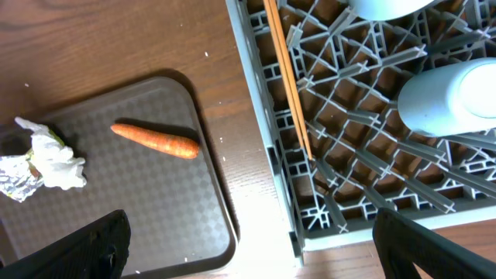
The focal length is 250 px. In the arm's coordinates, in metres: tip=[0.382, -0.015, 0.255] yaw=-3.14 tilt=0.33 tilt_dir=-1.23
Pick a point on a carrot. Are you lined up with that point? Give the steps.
Carrot: at (176, 146)
Going straight down, the gripper lands at: (264, 153)
Gap right in the image ≈ -0.125 m
Gap up in the image ≈ -0.007 m (as if seen from straight overhead; perspective puts the point's pixel above the landing spot)
Image right, in the arm's axes = (cos(yaw), sin(yaw)) = (cos(-3.14), sin(-3.14)) = (-1.000, -0.002)
Image up, in the arm's axes = (-sin(yaw), cos(yaw)) = (0.002, -1.000)
Move = gap right × image right + gap up × image up = -0.125 × (-1.000, -0.002) + (-0.007) × (0.002, -1.000) = (0.125, 0.007) m
New position = tip + move = (0.382, -0.015) + (0.125, 0.007) = (0.507, -0.008) m
Length of the move = √(0.125² + 0.007²) = 0.125 m
Lined up (within 0.02 m)? 0.125 ≥ 0.02, so no
